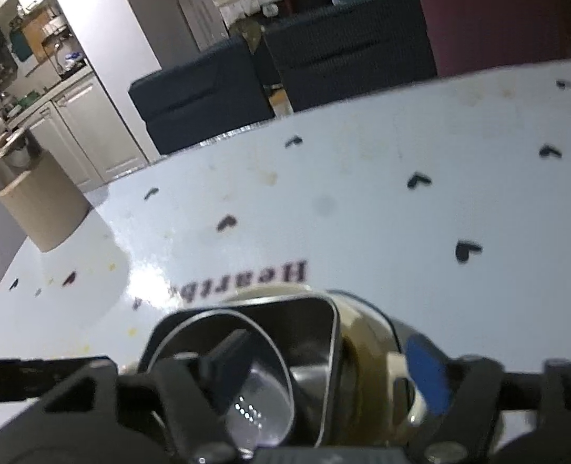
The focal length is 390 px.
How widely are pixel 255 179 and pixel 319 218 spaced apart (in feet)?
0.482

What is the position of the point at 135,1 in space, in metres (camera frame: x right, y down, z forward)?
(-0.875, -1.287, 1.815)

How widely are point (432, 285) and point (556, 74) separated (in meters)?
0.444

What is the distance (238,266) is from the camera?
412mm

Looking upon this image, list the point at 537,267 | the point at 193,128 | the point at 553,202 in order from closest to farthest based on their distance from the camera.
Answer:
the point at 537,267 → the point at 553,202 → the point at 193,128

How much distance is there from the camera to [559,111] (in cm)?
39.8

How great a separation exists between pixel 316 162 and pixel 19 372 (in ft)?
1.401

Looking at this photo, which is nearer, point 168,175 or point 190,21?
point 168,175

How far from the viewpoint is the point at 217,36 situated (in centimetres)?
230.2

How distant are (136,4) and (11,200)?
1.768m

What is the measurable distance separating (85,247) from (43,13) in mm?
2622

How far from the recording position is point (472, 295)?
27.9 cm

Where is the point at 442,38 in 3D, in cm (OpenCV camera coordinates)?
(67.9, -88.5, 151.0)

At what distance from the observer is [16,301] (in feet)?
1.910

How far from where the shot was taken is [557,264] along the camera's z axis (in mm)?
262

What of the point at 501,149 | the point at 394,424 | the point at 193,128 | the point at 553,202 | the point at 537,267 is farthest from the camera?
the point at 193,128

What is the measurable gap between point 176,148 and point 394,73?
0.642 m

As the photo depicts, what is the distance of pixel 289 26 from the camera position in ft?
2.732

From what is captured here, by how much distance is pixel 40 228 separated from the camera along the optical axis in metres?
0.631

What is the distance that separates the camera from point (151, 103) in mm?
1019

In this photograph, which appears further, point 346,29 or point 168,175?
point 346,29

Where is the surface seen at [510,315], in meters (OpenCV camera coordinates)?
(0.167, 0.062, 0.253)

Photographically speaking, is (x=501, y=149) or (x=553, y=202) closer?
(x=553, y=202)
